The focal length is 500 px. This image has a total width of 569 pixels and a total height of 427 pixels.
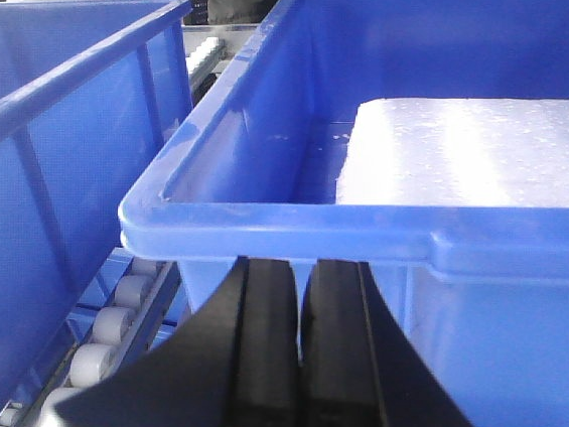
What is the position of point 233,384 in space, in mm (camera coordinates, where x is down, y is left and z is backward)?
(25, 8, -75)

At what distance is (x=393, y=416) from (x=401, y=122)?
39.5cm

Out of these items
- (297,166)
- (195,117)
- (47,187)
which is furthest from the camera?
(297,166)

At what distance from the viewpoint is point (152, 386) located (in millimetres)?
71

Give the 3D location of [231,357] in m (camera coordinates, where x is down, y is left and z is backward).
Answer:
(0.022, 0.008, -0.078)

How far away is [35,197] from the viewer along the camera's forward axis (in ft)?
1.08

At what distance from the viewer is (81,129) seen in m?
0.38

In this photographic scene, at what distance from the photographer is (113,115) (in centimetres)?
42.8

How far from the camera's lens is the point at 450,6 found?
0.54m

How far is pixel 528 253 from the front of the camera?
0.15 meters

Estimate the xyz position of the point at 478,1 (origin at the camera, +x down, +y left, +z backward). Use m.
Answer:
(-0.230, -0.211, -0.530)

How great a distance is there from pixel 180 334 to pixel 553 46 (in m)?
0.59

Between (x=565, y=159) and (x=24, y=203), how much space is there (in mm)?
374

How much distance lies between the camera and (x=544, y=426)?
0.23 m

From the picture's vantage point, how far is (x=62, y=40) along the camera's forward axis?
567mm

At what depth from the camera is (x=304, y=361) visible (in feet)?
0.28

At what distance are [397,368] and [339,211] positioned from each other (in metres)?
0.09

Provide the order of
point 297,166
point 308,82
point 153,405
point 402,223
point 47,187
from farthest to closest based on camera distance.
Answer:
point 308,82 → point 297,166 → point 47,187 → point 402,223 → point 153,405

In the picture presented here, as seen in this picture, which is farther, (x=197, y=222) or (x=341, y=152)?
(x=341, y=152)

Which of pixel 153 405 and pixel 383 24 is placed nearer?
pixel 153 405

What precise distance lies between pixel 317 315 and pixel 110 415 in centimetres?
4.0

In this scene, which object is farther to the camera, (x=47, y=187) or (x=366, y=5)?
(x=366, y=5)

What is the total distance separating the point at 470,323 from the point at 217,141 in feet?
0.48
